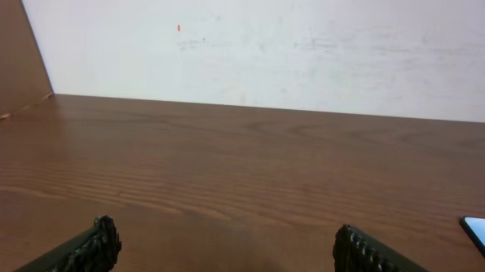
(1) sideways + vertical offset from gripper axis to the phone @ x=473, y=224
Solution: Right by 291 millimeters, then down by 145 millimeters
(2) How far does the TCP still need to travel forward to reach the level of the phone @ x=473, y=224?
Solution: 167 millimeters
